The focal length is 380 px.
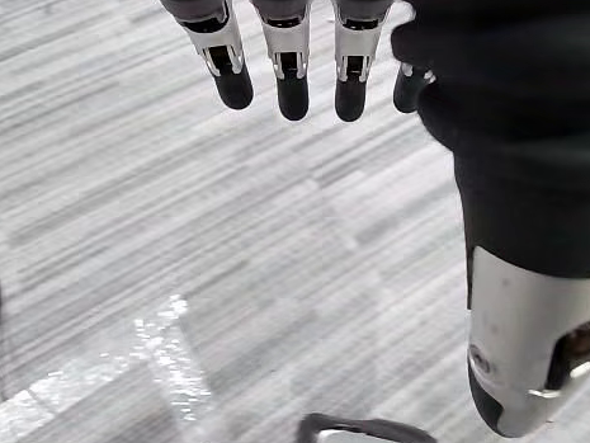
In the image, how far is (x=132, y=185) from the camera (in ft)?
2.084

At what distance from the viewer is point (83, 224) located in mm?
613

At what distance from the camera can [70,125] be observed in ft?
2.237

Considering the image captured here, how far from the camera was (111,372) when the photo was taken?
0.537 meters

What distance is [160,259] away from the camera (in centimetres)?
58.9

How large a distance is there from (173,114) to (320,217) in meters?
0.318

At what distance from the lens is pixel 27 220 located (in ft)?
2.032

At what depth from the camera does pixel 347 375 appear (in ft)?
1.707

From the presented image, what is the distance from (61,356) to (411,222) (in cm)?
52.3

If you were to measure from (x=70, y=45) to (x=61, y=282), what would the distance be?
1.495ft

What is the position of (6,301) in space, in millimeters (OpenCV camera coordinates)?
(-393, 109, 575)

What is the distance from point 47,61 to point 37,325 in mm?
475

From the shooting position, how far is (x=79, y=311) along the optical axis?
0.566 m

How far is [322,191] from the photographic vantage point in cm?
62.0

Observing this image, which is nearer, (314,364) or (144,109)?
(314,364)

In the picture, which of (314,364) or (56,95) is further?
(56,95)

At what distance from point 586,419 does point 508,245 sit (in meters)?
0.600

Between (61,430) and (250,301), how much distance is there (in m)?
0.270

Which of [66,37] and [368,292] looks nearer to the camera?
[368,292]

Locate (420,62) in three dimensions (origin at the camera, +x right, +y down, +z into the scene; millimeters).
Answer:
(23, -29, 67)

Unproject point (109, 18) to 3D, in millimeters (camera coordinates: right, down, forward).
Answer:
(-357, -396, 776)
